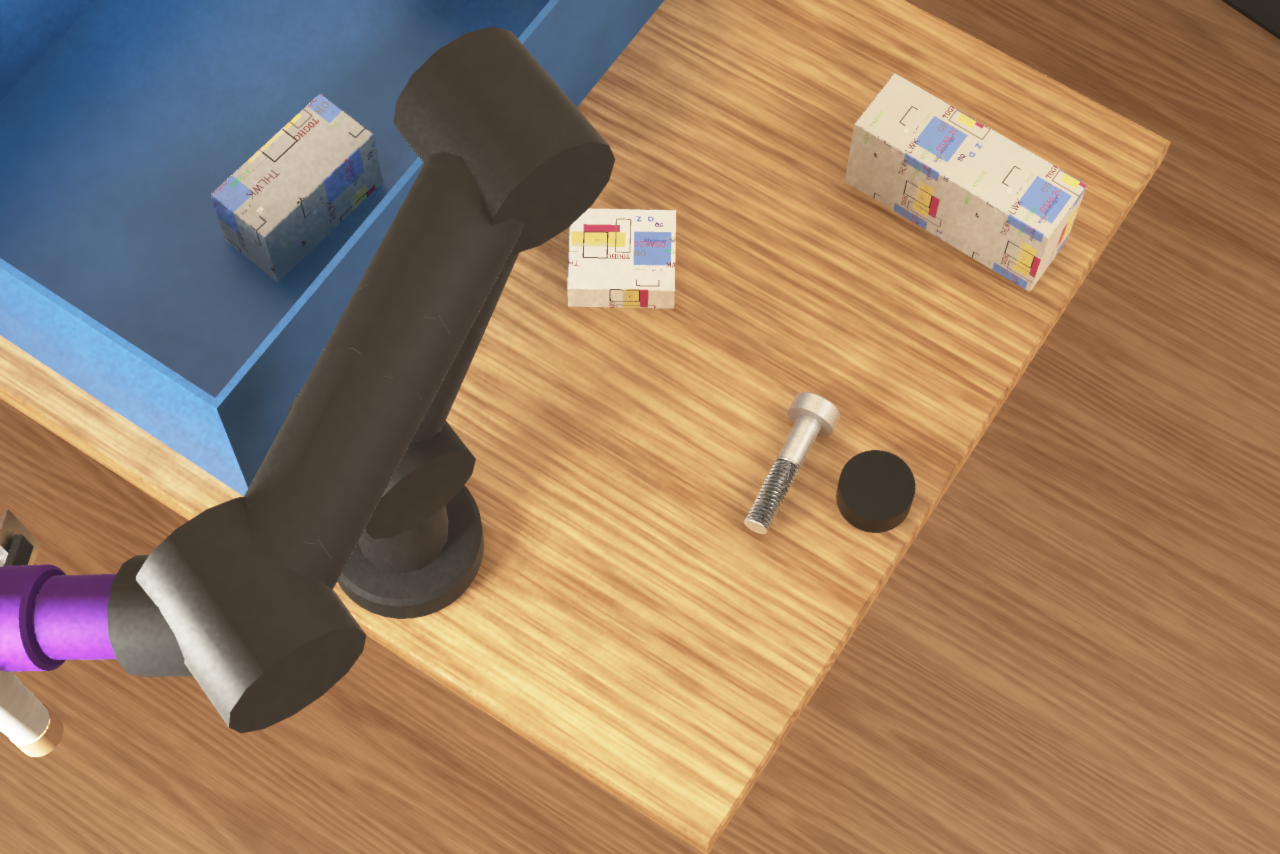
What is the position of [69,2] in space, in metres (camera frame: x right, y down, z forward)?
(-0.473, -0.352, 1.860)

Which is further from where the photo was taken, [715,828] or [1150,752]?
[1150,752]

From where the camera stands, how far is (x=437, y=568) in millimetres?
1647

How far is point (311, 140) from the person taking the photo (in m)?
1.75

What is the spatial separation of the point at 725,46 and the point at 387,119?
0.29 meters

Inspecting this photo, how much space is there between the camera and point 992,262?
5.845 ft

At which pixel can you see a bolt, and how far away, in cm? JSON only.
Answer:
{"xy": [792, 455], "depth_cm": 169.2}

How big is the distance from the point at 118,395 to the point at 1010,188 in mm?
696

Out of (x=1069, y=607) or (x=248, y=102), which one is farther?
(x=1069, y=607)

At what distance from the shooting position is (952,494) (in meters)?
2.58

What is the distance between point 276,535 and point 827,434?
608 mm

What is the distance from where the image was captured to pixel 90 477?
8.494ft

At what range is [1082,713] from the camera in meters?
2.48

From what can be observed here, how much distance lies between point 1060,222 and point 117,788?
127.0cm

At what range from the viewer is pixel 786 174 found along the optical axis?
1828 millimetres

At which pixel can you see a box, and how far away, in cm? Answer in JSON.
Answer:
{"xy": [622, 259], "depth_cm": 175.9}

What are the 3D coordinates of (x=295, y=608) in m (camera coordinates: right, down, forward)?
(-0.184, 0.097, 1.202)

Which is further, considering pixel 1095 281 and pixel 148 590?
pixel 1095 281

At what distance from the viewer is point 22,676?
2489 mm
